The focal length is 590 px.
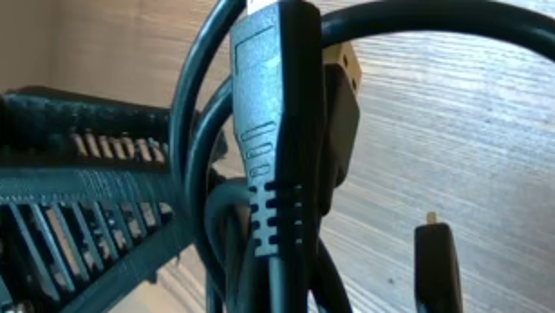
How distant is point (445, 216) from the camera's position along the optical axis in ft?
1.035

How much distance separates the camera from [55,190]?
0.145 m

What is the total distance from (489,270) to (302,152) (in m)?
0.239

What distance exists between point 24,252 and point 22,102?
0.251 feet

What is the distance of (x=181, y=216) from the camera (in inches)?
5.97

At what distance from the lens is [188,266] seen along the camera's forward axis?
0.516m

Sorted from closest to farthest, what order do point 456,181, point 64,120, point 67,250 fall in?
point 67,250 → point 64,120 → point 456,181

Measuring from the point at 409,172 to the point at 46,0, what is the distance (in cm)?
64.4

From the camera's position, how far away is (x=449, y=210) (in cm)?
31.4

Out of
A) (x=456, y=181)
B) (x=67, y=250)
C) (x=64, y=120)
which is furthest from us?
(x=456, y=181)

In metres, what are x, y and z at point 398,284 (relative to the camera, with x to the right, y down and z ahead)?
(0.070, 0.075, 0.337)

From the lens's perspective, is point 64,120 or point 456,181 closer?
point 64,120

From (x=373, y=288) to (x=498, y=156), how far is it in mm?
111

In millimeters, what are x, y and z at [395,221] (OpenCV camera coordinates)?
(69, 39, 342)

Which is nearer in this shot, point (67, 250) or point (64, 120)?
point (67, 250)

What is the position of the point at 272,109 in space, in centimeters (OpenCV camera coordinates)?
(-0.1, -0.7, 8.7)

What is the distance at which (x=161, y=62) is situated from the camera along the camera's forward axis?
1.859 ft

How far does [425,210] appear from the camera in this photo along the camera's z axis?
1.067 ft

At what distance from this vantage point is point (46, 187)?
144mm

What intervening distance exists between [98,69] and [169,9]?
170mm

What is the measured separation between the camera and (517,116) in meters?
0.288

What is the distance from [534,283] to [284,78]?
0.772ft
